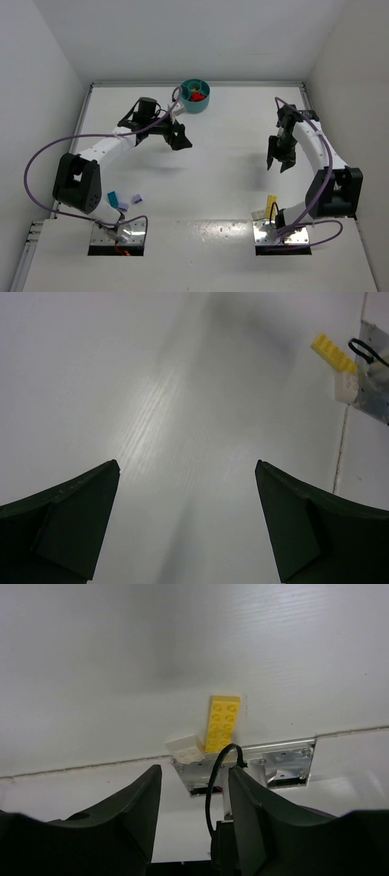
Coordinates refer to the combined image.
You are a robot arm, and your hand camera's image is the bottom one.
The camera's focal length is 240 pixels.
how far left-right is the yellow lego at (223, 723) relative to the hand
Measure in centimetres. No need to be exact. 3 centimetres right
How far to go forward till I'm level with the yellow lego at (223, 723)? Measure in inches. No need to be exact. 5 inches
